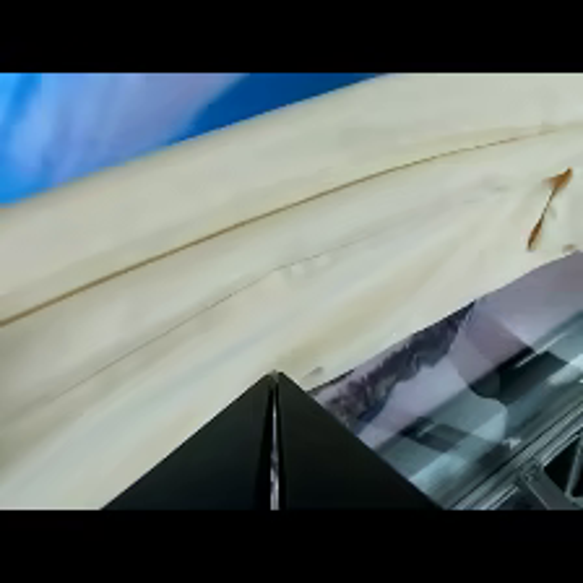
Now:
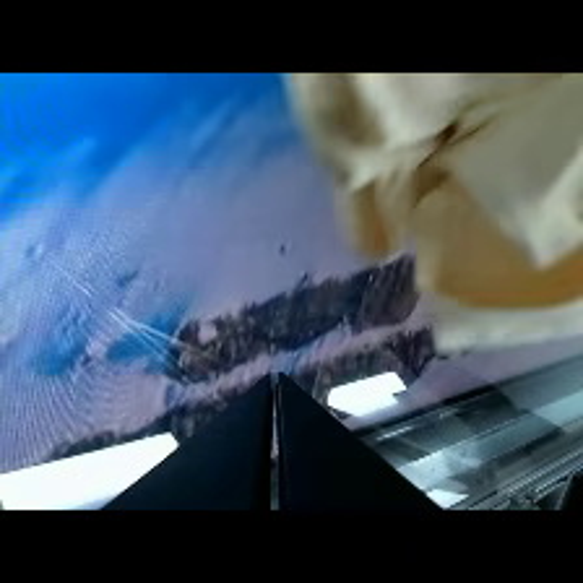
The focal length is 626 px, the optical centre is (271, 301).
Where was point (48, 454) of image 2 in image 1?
out of view
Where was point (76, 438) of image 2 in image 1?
out of view
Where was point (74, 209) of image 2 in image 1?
out of view
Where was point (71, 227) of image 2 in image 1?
out of view
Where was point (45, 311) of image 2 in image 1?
out of view
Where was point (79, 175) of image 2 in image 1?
out of view
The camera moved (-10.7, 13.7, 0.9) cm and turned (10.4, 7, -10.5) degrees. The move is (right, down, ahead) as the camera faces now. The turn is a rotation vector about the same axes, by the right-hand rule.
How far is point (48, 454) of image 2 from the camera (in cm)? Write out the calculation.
Same point in image 1: out of view, so can't triangulate
Depth ≈ 27.5 cm
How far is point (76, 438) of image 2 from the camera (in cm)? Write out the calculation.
Same point in image 1: out of view, so can't triangulate
Depth ≈ 28.1 cm
